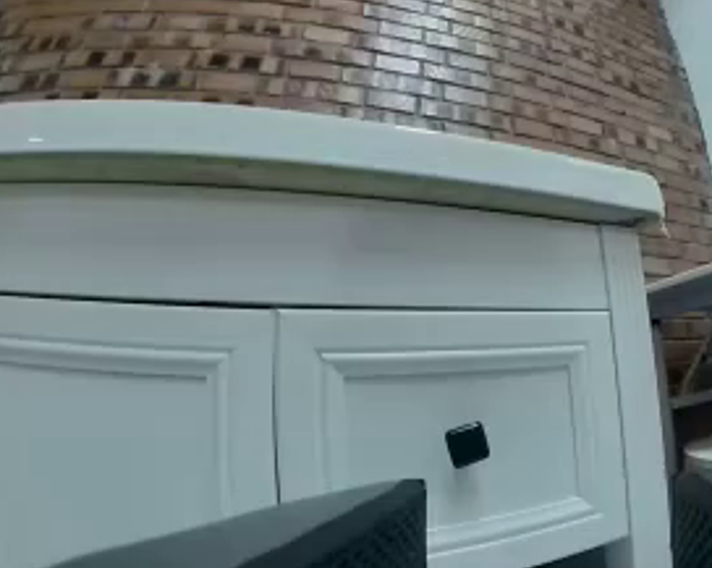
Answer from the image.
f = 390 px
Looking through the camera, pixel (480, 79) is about 940 mm away.
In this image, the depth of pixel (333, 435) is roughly 299 mm.
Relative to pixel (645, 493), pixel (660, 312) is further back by 313 mm.
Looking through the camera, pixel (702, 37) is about 923 mm away.
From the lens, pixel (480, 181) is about 309 mm away.
